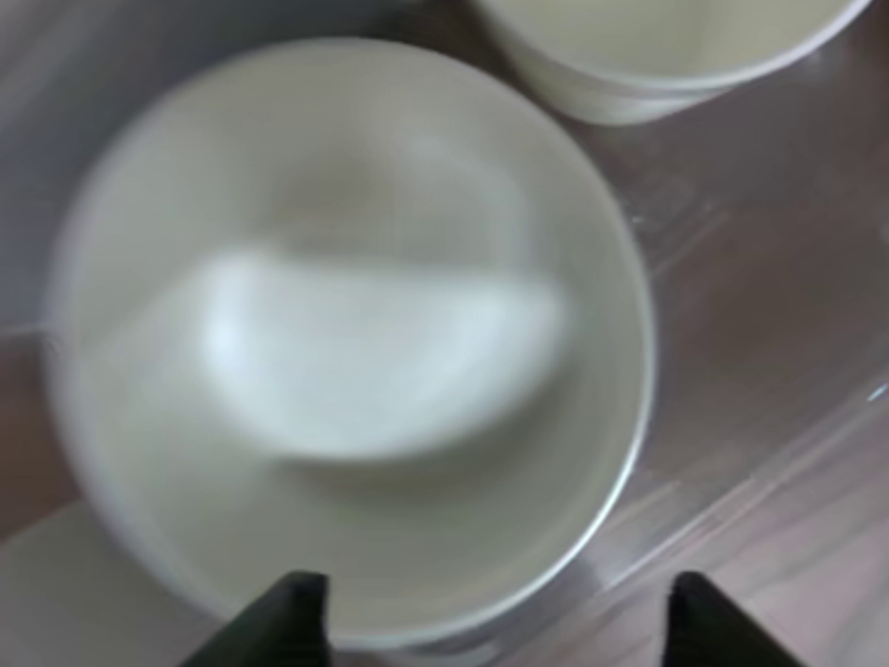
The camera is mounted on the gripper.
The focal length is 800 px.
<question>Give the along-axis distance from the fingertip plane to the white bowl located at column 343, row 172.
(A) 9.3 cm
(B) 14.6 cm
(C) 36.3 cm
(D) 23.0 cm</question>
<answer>B</answer>
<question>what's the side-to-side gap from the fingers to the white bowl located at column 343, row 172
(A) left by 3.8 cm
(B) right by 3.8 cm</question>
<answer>A</answer>
